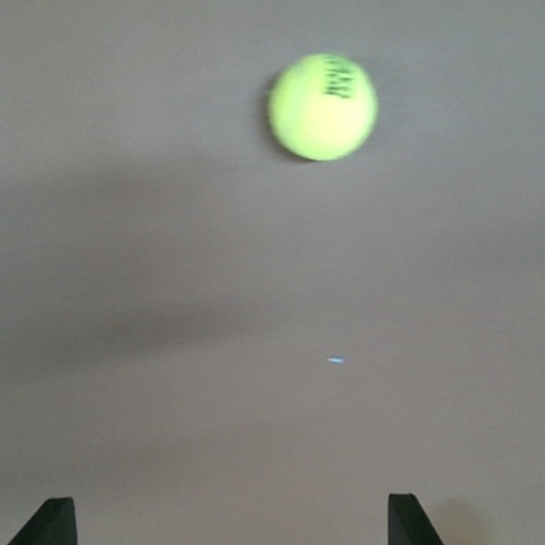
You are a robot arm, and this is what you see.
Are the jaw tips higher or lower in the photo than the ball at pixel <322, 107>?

lower

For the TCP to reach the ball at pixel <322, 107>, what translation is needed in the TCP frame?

4.7cm to the right, then 16.6cm up, then 18.7cm forward

